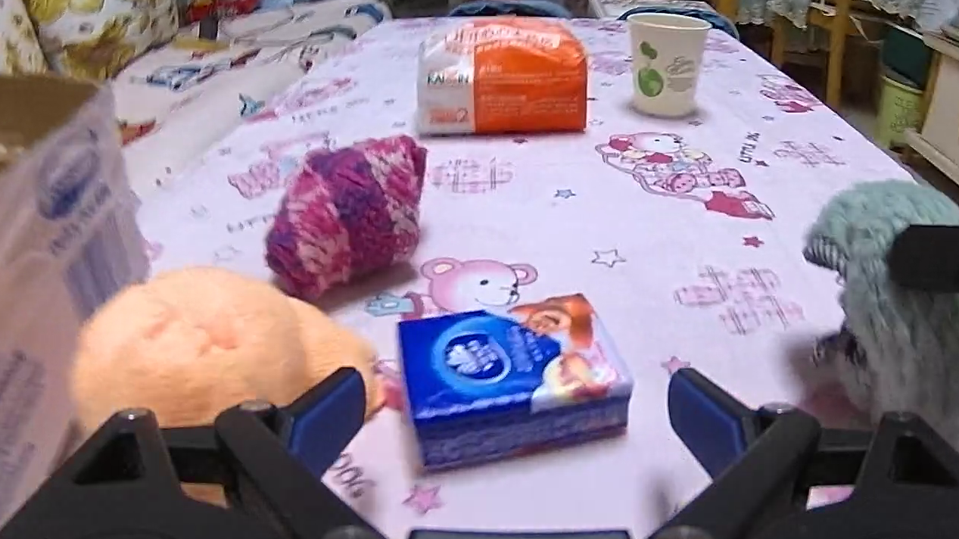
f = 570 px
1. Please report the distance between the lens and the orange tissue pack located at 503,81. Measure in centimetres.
35.2 cm from the camera.
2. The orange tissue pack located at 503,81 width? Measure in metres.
I'd put it at 0.110 m.
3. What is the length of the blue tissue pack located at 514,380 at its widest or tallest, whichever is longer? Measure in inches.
It's 2.5 in long.
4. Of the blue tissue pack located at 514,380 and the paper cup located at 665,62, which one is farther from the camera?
The paper cup.
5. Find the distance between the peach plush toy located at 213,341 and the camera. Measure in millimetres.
Close to 122 mm.
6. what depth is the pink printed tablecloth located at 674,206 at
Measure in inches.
Its depth is about 11.4 in.
